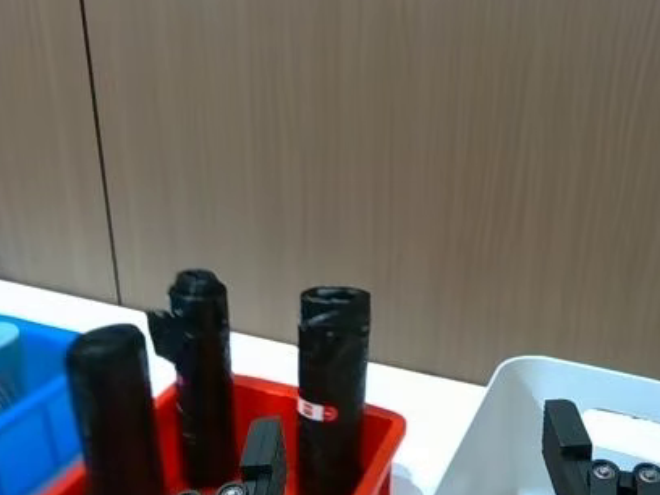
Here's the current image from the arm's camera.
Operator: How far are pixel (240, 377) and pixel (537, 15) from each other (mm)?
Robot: 359 millimeters.
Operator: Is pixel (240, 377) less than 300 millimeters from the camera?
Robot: No.
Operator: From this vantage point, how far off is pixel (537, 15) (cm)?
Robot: 47.1 centimeters.
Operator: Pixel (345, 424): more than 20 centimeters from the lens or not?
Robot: Yes.
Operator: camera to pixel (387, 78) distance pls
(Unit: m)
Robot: 0.539 meters.
